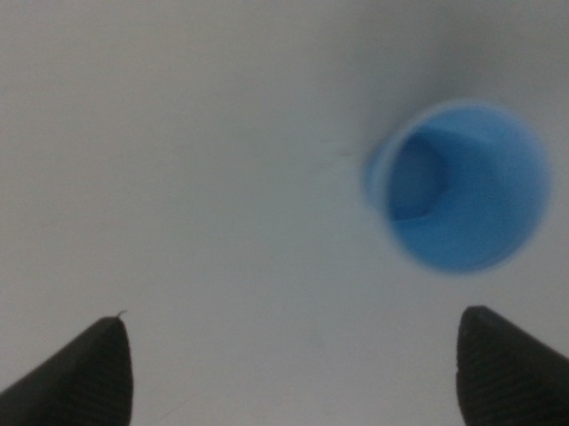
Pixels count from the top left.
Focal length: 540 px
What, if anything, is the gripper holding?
Nothing
Estimate the distance between the camera and the cup at x=461, y=185. I need it in mm.
269 millimetres
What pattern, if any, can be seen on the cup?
The cup has no visible pattern and is a plain blue.
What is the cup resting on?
A pale, plain surface
Distance between the cup at x=461, y=185 and point x=36, y=270 please
I need it in mm.
221 millimetres
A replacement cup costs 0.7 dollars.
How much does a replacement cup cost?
0.7 dollars
